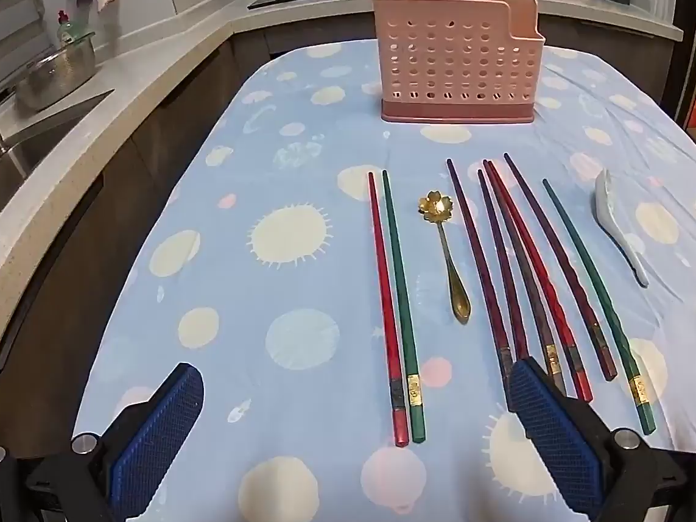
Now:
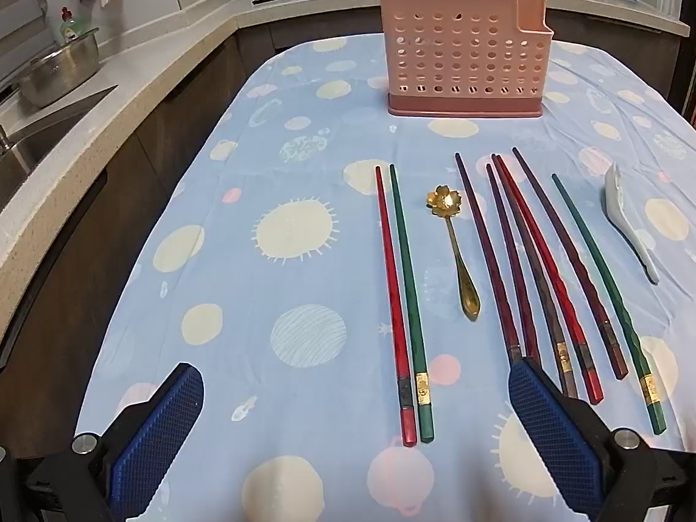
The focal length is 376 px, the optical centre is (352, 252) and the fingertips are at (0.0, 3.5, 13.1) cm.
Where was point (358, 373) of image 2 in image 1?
[352, 376]
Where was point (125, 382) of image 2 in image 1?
[123, 385]
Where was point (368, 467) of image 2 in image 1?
[362, 467]
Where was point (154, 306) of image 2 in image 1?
[151, 310]
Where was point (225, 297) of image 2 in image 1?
[221, 301]
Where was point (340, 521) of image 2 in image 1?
[335, 520]
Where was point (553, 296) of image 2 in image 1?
[543, 299]
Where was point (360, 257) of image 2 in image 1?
[353, 262]
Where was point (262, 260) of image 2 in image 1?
[257, 265]
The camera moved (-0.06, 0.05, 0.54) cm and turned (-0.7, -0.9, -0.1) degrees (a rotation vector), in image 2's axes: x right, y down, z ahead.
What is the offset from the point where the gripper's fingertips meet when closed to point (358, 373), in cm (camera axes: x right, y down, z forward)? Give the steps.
Match in image 1: (352, 376)
Lens distortion: small
Corrected for the turn = (352, 376) rotated by (0.7, 0.9, 0.1) degrees = (358, 371)
Shift in y = 371 − 373 = -2 px, too small to triangulate
Estimated depth ≈ 21.1 cm
Right of the camera ≈ 0.3 cm
Down from the camera ≈ 7.1 cm
Offset = (right, down, depth) − fingertips = (0.3, 7.1, 21.1) − (0.0, 3.5, 13.1) = (0.3, 3.6, 8.0) cm
Between the fingers? no
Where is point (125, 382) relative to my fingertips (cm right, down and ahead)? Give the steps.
Match in image 1: (123, 385)
Lens distortion: too large to triangulate
Estimated depth ≈ 22.0 cm
Right of the camera ≈ -16.2 cm
Down from the camera ≈ 9.2 cm
Offset = (right, down, depth) − fingertips = (-16.2, 9.2, 22.0) − (0.0, 3.5, 13.1) = (-16.2, 5.7, 8.9) cm
Between the fingers? no
